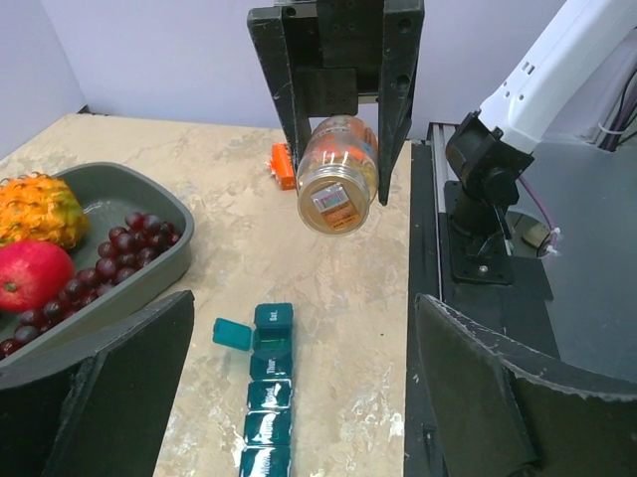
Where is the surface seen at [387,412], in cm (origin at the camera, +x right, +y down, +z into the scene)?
(5.8, 15.9, 35.7)

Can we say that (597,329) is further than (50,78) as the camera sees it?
No

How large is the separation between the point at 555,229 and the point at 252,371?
424 mm

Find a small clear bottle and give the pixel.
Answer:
(338, 173)

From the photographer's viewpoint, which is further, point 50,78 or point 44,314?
point 50,78

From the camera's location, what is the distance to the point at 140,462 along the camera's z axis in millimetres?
105

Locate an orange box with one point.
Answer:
(284,166)

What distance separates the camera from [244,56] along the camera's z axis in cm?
71.2

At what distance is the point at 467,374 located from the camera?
96 mm

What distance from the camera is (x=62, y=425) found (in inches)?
2.87

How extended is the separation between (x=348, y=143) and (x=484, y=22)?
0.532m

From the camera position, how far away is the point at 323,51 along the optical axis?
24.9 cm

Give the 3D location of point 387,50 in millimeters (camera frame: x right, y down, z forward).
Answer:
(37, -112, 225)

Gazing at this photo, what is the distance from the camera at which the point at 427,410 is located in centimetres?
35.8

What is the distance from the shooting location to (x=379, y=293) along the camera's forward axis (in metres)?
0.456

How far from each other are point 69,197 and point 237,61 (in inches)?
16.09

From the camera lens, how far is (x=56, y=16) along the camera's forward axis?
0.727m

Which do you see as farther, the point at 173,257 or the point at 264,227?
the point at 264,227

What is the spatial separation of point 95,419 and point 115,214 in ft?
1.759
